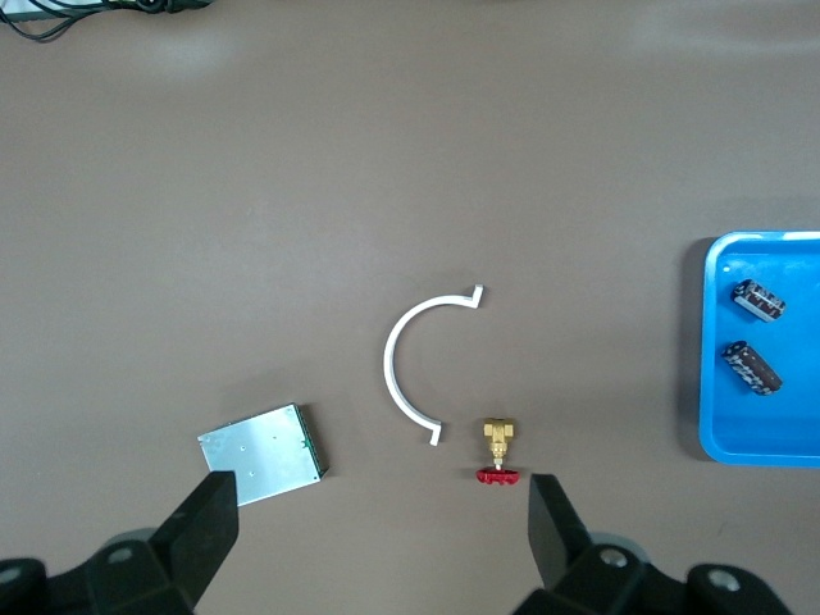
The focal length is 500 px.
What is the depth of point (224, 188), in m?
0.63
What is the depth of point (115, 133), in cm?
63.6
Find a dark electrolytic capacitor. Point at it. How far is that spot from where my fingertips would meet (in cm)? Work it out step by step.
Where the fingertips would meet: at (382, 500), depth ≈ 16.4 cm
Dark electrolytic capacitor: at (741, 358), depth ≈ 55.1 cm
Ahead = object depth - fingertip depth = 55.1 - 16.4 = 38.7 cm
Right of the fingertips ≈ 37.7 cm
Down from the fingertips ≈ -1.2 cm
Distance = sqrt(ahead^2 + right^2 + down^2) = sqrt(38.7^2 + 37.7^2 + (-1.2)^2) = 54.0 cm
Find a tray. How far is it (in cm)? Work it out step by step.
Location: (750, 428)
Opposite edges: (759, 232), (759, 464)
Apparent span = 464 - 232 = 232 px
Real span ≈ 25.9 cm
Distance = focal length * real span / apparent span = 500 * 25.9 / 232 = 55.8 cm
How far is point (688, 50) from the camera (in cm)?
57.1
